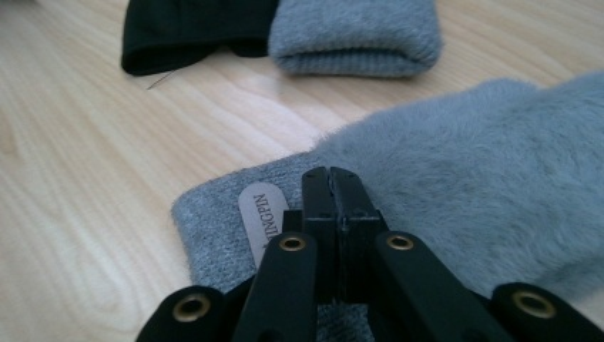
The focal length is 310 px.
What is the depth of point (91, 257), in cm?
13.5
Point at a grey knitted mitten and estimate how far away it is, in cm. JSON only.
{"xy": [355, 37], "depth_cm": 14.6}
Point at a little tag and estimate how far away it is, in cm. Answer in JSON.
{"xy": [262, 203], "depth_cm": 11.4}
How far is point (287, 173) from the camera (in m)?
0.13
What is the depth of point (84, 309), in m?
0.13
